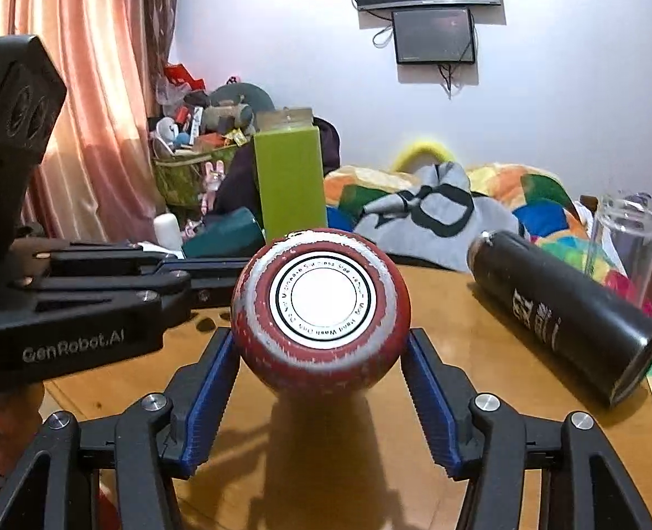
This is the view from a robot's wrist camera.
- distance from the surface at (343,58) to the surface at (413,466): 1.89 metres.
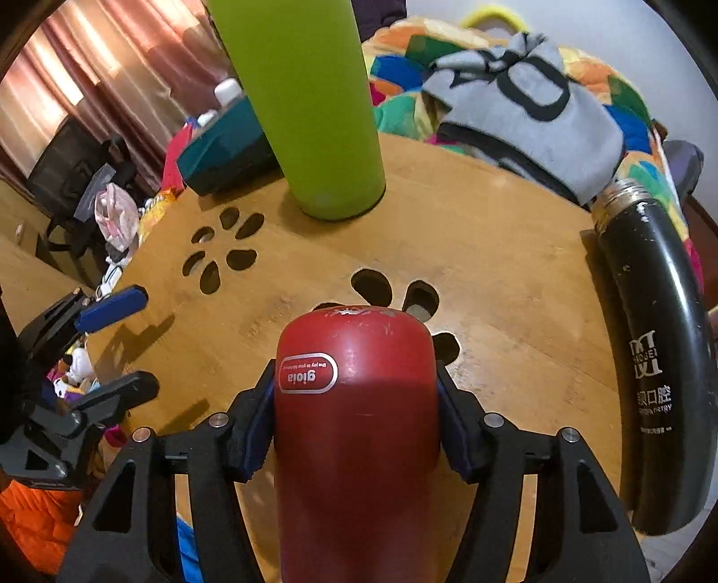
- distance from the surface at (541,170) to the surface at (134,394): 0.37 metres.
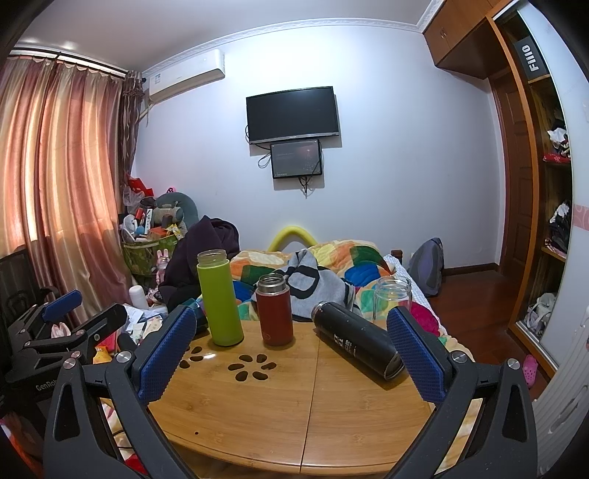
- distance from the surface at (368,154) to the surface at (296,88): 0.81 metres.
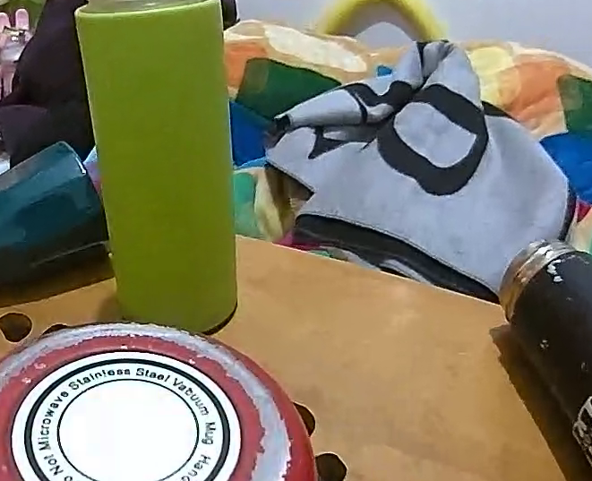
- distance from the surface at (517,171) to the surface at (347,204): 0.19 metres.
